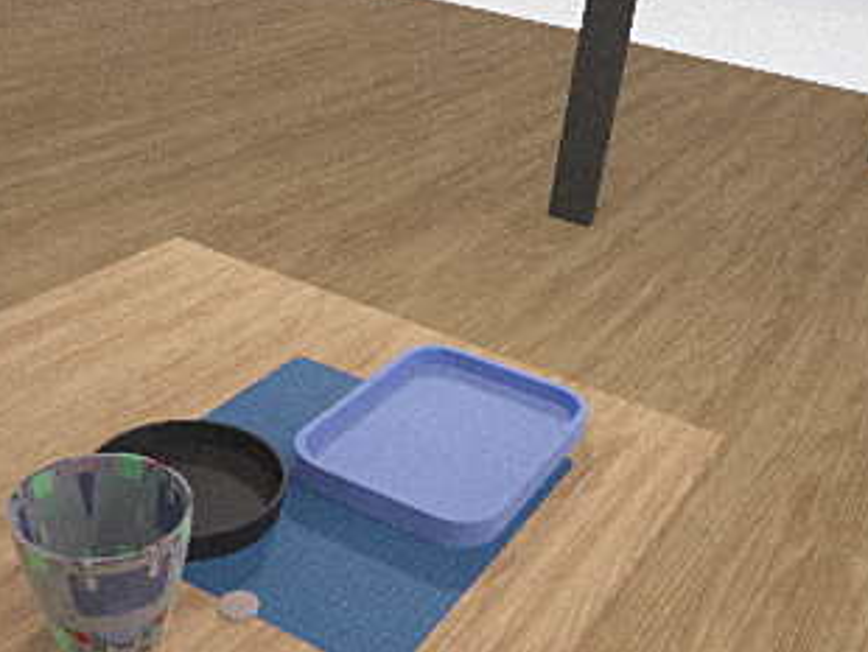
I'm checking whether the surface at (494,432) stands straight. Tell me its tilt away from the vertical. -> 90 deg
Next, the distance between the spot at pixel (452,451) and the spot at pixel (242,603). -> 221 mm
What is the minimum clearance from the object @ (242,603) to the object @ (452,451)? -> 113 mm
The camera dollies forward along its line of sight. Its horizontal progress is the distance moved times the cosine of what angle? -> 27 deg
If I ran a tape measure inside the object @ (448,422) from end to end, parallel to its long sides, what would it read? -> 204 mm
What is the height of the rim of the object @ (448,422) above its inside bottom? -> 15 mm
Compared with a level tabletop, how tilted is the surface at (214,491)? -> 0 deg
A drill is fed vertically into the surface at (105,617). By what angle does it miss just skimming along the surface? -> 11 deg
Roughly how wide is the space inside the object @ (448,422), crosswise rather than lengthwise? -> 149 mm
